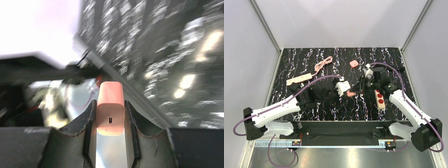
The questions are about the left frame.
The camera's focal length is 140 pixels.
gripper opening for the plug at (110, 112) ... 2.4 cm.
the plug at (110, 112) real-world length ... 5.8 cm.
measured depth of the plug at (110, 112) ... 12.1 cm.
